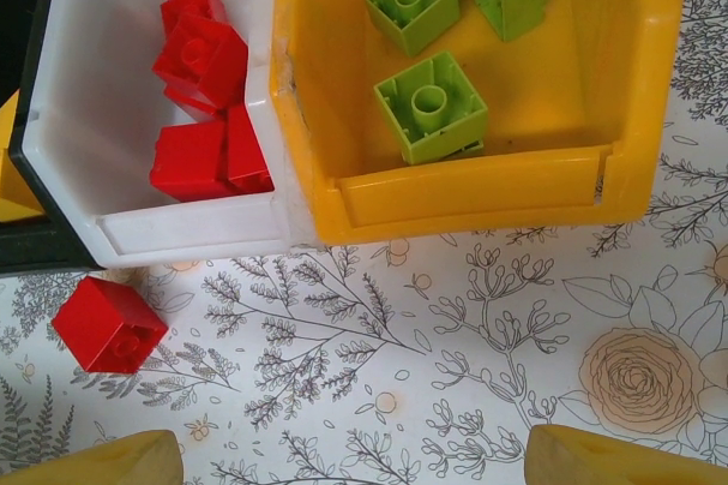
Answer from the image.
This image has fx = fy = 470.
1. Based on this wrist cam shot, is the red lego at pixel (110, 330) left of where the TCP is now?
Yes
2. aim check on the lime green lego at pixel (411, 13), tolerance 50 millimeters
No
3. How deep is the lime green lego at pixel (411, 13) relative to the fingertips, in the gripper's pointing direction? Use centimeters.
17.5 centimeters
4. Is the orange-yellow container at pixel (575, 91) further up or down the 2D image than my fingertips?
Up
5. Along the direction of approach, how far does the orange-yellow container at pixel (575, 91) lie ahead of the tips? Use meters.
0.145 meters
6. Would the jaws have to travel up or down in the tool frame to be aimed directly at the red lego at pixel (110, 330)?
Down
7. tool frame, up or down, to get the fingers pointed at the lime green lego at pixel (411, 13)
Up
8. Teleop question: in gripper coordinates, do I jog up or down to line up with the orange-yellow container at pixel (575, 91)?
Up
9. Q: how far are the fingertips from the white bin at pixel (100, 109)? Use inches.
8.5 inches
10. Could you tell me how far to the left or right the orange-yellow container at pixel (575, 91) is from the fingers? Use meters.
Right: 0.098 meters
